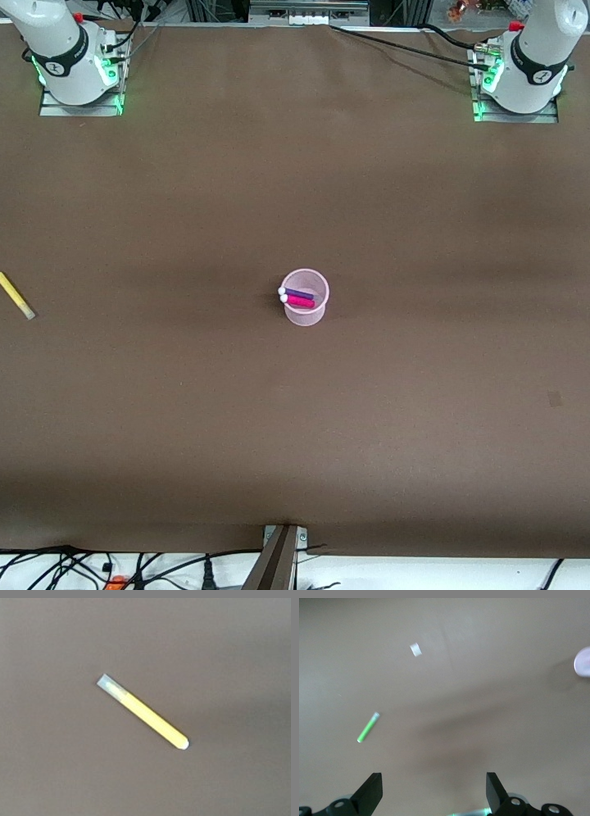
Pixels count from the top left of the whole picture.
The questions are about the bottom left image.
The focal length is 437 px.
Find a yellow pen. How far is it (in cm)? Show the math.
Position in the image: (143, 712)
Edges: (100, 678), (187, 747)
Size in the image = √((187 - 100)² + (747 - 678)²) = 111 px
Physical size ≈ 13.3 cm
Distance = focal length · physical size / size in the image = 437 · 13.3 / 111 = 52.4 cm
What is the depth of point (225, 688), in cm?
50.9
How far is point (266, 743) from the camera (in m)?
0.52
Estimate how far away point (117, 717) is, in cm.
52.2
